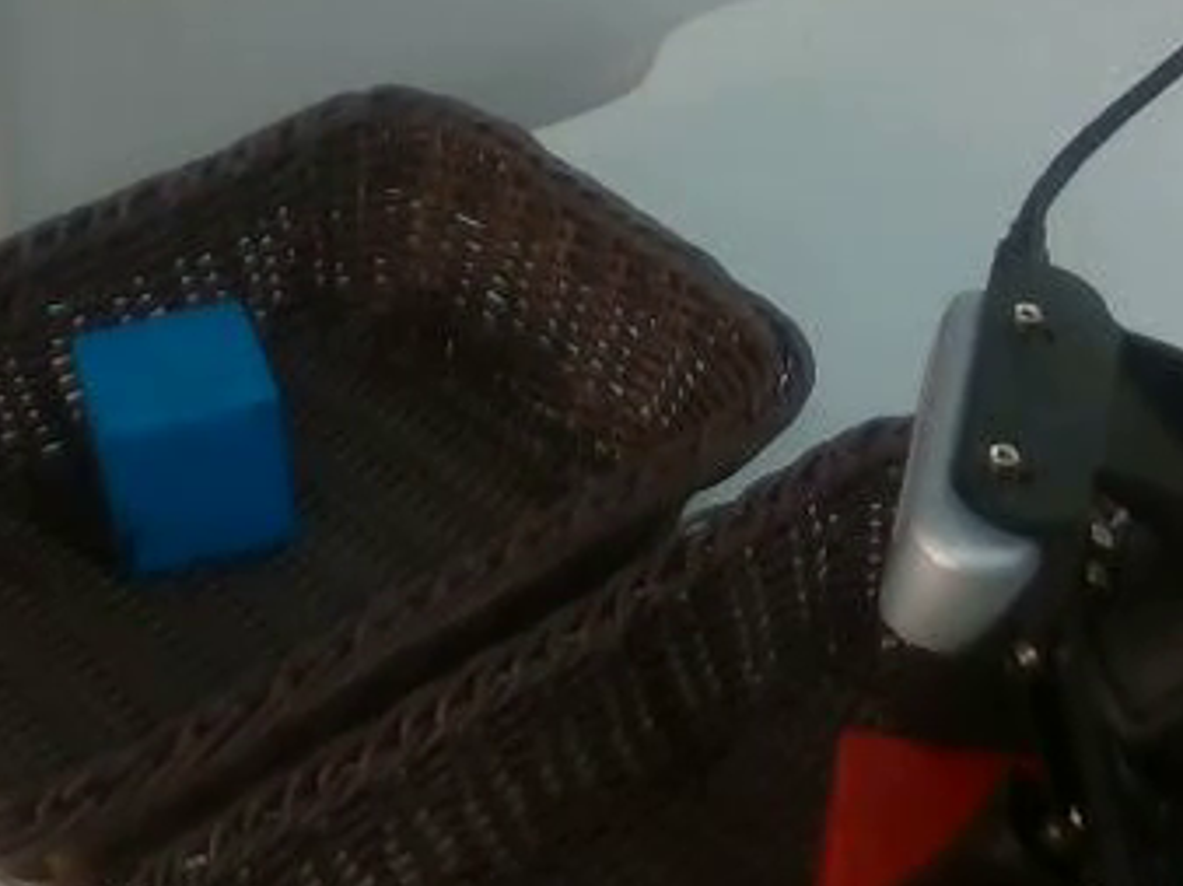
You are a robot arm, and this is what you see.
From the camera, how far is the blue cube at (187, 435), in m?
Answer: 0.571
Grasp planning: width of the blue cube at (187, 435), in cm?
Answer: 5.1
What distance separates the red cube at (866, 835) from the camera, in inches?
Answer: 19.3
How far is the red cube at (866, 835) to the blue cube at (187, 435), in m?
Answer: 0.208
